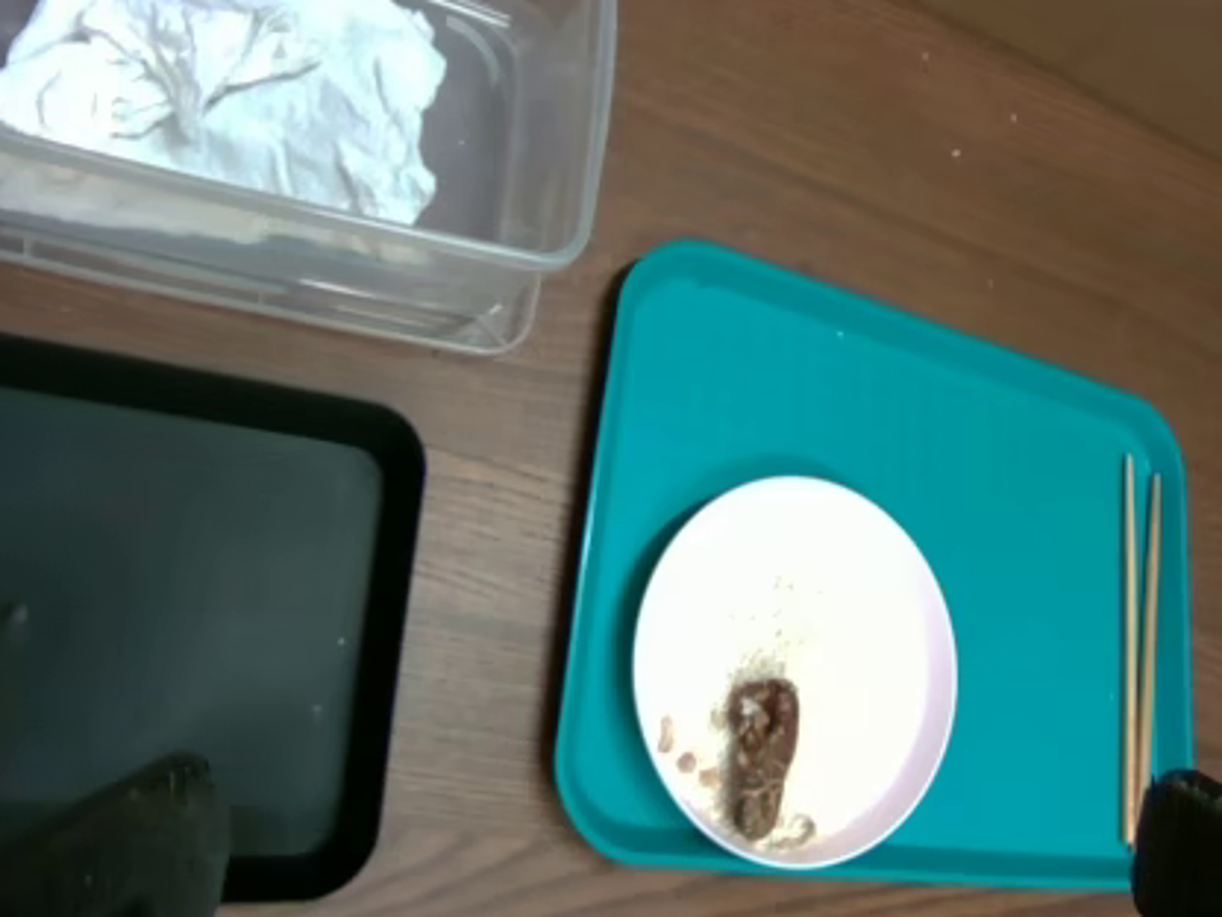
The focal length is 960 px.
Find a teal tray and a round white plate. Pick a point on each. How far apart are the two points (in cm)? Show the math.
Teal tray: at (776, 377), depth ≈ 51.3 cm
Round white plate: at (794, 592), depth ≈ 48.2 cm
Difference across the image ≈ 11.1 cm
Depth difference = 51.3 − 48.2 = 3.1 cm
Total distance = √(difference across the image² + depth difference²) = √(11.1² + 3.1²) = 11.5 cm
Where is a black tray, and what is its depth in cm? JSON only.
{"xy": [77, 542], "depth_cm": 35.6}
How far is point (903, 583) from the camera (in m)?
0.50
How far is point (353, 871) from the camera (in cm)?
36.1
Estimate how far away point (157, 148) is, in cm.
36.8
